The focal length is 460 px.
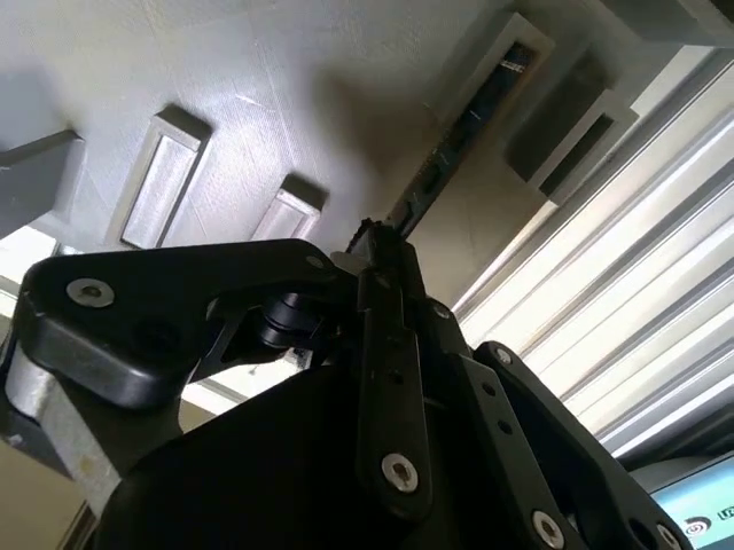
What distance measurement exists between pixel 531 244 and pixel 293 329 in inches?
4.86

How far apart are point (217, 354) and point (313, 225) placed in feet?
0.29

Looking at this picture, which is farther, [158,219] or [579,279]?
[579,279]

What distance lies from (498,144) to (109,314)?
0.14 m

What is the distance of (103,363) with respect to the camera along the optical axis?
64 mm

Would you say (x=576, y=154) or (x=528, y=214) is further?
(x=528, y=214)

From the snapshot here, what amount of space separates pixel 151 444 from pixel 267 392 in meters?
0.02

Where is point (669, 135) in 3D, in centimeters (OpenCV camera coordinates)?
(11.4, -5.2, 16.9)

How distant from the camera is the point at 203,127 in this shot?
0.16 meters

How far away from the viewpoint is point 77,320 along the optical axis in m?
0.07

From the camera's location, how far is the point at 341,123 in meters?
0.16

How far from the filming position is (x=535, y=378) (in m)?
0.11

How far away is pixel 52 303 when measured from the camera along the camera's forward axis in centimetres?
6.6

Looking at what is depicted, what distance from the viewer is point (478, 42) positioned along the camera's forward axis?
0.481ft

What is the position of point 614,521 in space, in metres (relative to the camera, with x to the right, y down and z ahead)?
(0.042, 0.042, 0.075)

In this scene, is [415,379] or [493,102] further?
[493,102]

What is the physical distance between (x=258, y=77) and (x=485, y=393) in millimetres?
125

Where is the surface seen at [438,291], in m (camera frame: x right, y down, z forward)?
(0.031, 0.008, 0.194)

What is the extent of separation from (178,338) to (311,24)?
11.5 cm

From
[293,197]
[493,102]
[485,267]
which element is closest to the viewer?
[493,102]

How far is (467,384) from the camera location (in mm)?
88

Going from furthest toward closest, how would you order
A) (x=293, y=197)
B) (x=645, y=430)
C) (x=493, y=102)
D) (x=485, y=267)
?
(x=645, y=430) > (x=485, y=267) > (x=293, y=197) > (x=493, y=102)

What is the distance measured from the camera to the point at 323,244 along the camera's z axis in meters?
0.18
